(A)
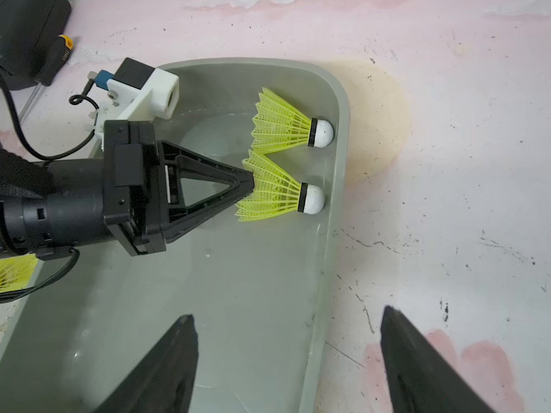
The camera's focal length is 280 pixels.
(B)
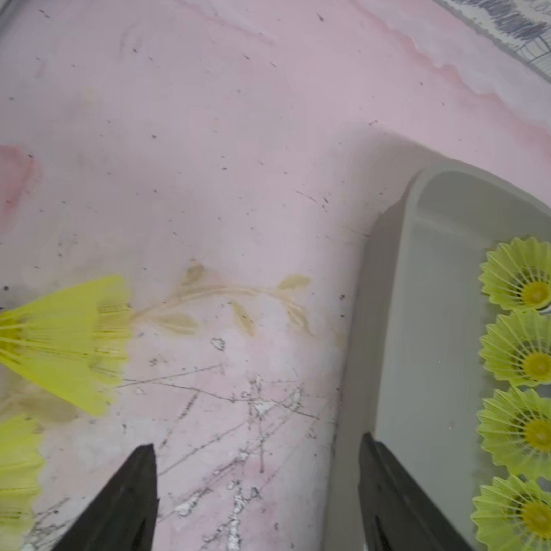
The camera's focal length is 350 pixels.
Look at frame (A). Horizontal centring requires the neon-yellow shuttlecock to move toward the right.
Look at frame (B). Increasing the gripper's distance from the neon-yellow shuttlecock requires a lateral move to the left.
